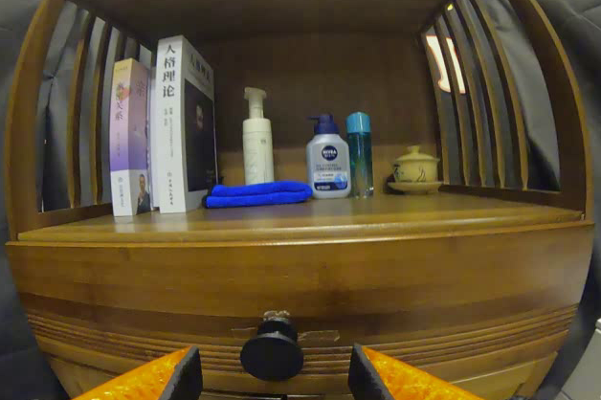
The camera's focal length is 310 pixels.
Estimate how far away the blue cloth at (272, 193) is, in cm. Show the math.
Actual span ≈ 13.3 cm
Edge pixels: (205, 197), (310, 191)
Span in pixels = √((310 − 205)² + (197 − 191)²) = 105 px
Distance from the camera = focal length × actual span ÷ span in pixels = 310 × 13.3 ÷ 105 = 39.3 cm
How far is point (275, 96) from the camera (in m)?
0.528
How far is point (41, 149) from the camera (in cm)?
67.4
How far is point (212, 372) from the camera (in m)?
0.213
